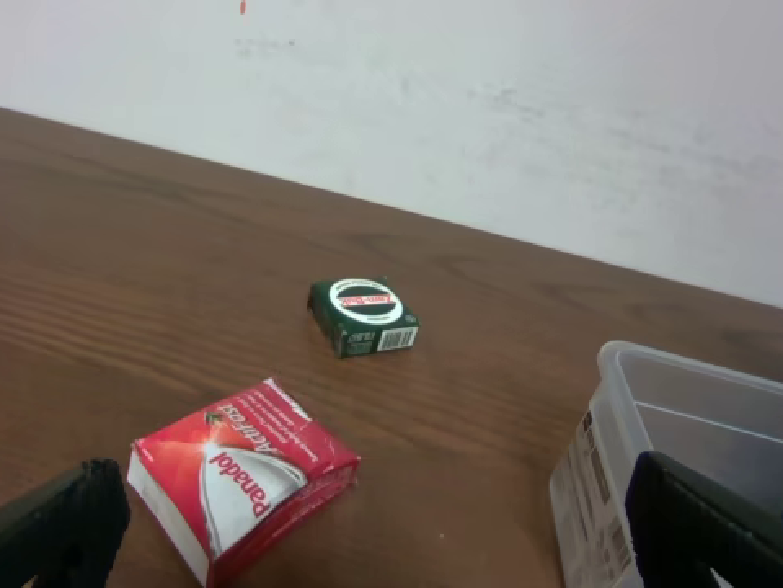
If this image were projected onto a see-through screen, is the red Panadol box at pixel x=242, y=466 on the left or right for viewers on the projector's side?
Left.
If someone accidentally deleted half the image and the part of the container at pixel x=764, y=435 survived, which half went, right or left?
Left.
